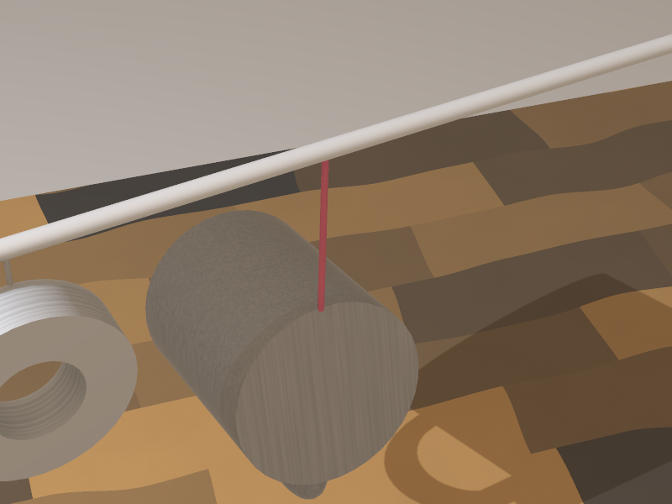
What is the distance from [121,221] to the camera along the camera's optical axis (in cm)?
42.3

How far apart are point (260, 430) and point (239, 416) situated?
1.2cm

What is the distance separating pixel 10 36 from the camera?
8.046 feet

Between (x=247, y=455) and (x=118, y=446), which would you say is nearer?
(x=247, y=455)

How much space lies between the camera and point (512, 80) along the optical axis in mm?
2392

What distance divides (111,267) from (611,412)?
0.934 ft

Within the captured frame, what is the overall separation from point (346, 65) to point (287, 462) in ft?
6.34

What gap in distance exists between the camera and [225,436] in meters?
0.68

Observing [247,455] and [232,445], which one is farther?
[232,445]

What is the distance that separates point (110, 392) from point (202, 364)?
0.278 ft

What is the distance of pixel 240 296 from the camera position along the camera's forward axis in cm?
52.0

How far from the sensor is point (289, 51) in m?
2.44

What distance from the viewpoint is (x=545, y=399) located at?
700 mm

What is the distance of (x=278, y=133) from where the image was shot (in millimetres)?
2253

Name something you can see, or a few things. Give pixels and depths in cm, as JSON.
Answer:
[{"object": "mug", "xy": [281, 349], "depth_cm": 49.8}]

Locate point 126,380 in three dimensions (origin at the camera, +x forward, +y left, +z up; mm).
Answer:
(443, 68, -41)

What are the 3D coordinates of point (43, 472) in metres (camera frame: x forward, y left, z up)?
(0.449, 0.096, -0.072)

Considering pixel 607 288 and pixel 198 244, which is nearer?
pixel 198 244
